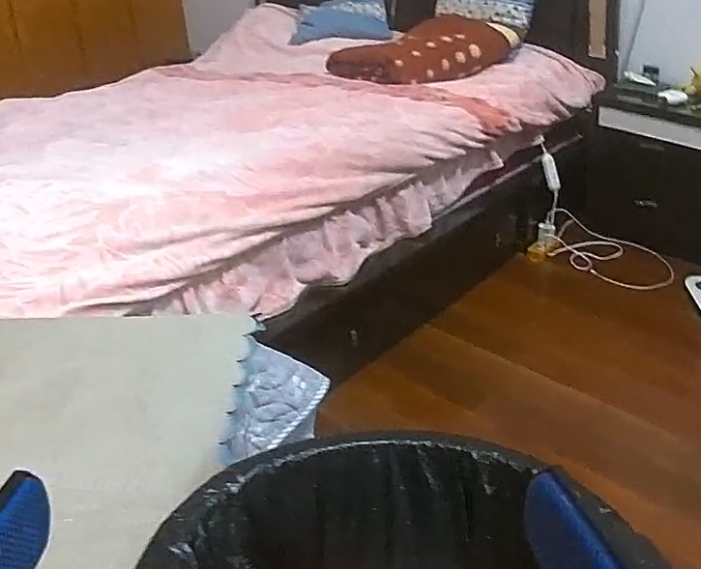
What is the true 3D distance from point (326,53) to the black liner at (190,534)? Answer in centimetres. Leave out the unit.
202.5
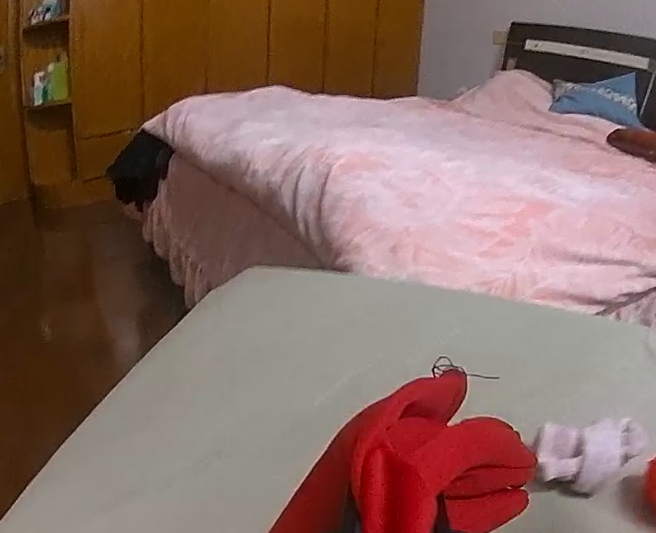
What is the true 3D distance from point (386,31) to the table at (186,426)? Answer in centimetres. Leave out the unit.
360.8
